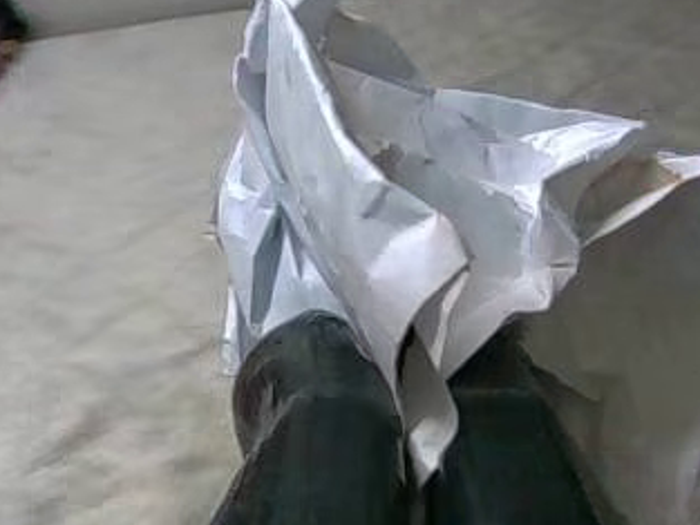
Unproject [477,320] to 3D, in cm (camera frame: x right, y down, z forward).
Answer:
(1.0, 0.5, 7.5)

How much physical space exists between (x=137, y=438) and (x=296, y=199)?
0.565 m

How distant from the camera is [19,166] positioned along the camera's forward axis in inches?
39.79

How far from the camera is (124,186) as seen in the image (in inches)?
37.00

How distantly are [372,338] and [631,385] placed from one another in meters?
0.047

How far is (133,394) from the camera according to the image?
673mm

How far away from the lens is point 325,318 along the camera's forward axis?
0.089 m

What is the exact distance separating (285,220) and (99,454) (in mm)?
558

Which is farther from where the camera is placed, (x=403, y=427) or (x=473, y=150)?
(x=473, y=150)

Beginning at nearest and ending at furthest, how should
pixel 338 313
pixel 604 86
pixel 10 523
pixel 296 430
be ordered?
1. pixel 296 430
2. pixel 338 313
3. pixel 10 523
4. pixel 604 86

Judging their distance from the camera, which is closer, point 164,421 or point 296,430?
point 296,430

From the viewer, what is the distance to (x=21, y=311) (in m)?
0.782

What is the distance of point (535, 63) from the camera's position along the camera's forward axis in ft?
3.469

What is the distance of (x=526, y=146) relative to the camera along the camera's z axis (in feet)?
0.330

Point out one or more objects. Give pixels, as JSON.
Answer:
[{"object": "crumpled white paper", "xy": [497, 226]}]

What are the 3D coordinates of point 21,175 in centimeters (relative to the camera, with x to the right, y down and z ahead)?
(-35.9, -9.4, 98.9)

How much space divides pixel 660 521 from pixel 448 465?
61mm

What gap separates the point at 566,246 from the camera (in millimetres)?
84
